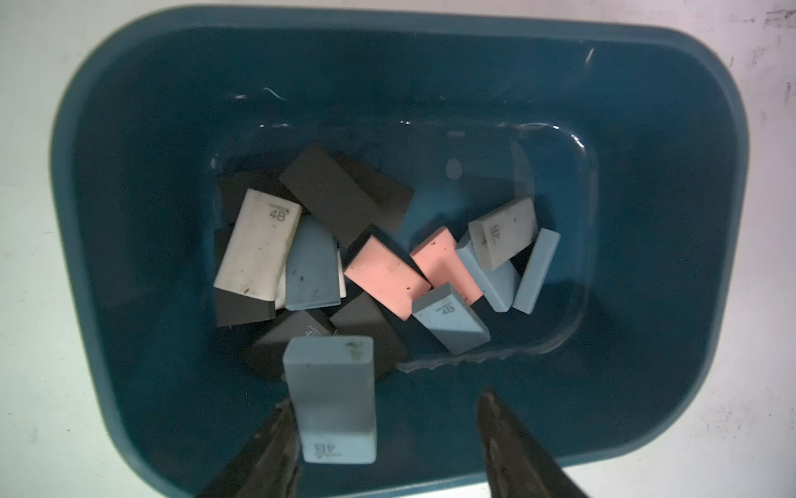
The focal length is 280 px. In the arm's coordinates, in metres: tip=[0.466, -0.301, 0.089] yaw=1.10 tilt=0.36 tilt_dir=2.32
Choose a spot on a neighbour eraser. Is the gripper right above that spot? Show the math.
Neighbour eraser: pixel (377, 270)
Spot straight below the gripper: (379, 326)
Gap right in the image: about -0.001 m
Gap up in the image: about 0.030 m
Image right, in the arm's axes = (cos(yaw), sin(yaw)) = (cos(1.10), sin(1.10)) = (0.454, 0.891)
Image up, in the arm's axes = (-sin(yaw), cos(yaw)) = (-0.891, 0.454)
Move = gap right * image right + gap up * image up = -0.001 * (0.454, 0.891) + 0.030 * (-0.891, 0.454) = (-0.027, 0.013) m
Target = tip + move = (0.466, -0.301) + (-0.027, 0.013) = (0.439, -0.288) m
Distance to move = sqrt((-0.027)^2 + 0.013^2) = 0.030 m
Lined up (within 0.02 m)? 0.030 >= 0.02, so no
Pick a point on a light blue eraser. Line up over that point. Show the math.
Light blue eraser: pixel (548, 237)
Spot straight below the gripper: (379, 326)
Gap right in the image: about 0.092 m
Gap up in the image: about 0.047 m
Image right, in the arm's axes = (cos(yaw), sin(yaw)) = (cos(1.10), sin(1.10)) = (0.454, 0.891)
Image up, in the arm's axes = (-sin(yaw), cos(yaw)) = (-0.891, 0.454)
Move = gap right * image right + gap up * image up = 0.092 * (0.454, 0.891) + 0.047 * (-0.891, 0.454) = (0.000, 0.103) m
Target = tip + move = (0.466, -0.301) + (0.000, 0.103) = (0.466, -0.198) m
Distance to move = sqrt(0.000^2 + 0.103^2) = 0.103 m
Lined up before the move (within 0.02 m)? 0.103 >= 0.02, so no
